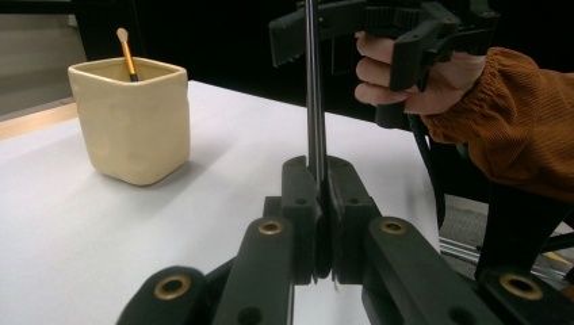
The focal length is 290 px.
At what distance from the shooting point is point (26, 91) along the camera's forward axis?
1303mm

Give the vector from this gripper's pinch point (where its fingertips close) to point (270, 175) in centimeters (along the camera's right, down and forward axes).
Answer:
(-3.1, 0.7, 24.3)

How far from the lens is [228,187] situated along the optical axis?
1.063 ft

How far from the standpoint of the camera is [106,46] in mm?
1180

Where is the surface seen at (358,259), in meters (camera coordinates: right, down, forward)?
(0.018, 0.025, 0.077)

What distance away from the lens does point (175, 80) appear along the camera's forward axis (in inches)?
11.23

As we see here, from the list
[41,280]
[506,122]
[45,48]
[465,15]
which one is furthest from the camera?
[45,48]

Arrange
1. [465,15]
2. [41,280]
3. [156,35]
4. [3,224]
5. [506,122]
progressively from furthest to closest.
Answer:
[156,35] → [506,122] → [3,224] → [41,280] → [465,15]

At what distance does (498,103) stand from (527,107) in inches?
1.09

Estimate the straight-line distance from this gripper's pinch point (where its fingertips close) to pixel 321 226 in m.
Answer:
0.032

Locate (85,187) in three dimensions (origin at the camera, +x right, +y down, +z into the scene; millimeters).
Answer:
(-202, 25, 292)

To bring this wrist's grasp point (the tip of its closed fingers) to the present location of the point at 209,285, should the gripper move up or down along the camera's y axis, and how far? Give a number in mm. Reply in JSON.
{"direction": "down", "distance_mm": 19}

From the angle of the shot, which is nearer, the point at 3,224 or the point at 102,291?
the point at 102,291

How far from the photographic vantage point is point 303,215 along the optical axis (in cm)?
7.7

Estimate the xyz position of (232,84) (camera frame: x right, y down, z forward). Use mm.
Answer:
(-199, -282, 1054)

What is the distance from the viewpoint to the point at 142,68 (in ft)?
1.054

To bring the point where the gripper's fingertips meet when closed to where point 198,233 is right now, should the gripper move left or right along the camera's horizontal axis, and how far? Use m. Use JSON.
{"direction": "left", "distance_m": 0.088}

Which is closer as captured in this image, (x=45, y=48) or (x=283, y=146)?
(x=283, y=146)

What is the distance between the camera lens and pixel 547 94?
272 mm

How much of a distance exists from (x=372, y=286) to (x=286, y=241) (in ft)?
0.083

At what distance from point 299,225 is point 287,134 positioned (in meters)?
0.393

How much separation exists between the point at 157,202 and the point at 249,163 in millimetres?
124

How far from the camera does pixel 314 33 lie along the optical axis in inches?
4.54

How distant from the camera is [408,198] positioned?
13.80 inches

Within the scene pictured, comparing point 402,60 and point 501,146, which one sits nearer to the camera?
point 402,60

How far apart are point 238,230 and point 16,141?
303mm

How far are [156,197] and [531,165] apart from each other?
0.376 meters
